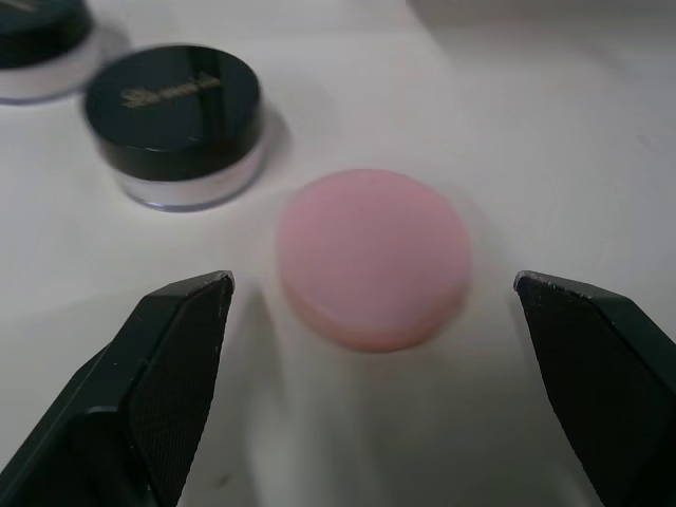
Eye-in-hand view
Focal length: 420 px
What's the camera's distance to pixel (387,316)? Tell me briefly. About 11.5 centimeters.
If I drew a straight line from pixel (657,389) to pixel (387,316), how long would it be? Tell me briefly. Looks like 6.5 centimeters.
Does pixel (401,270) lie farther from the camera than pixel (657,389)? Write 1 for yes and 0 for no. 1
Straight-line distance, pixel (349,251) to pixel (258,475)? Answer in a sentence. The distance is about 6.4 centimeters.
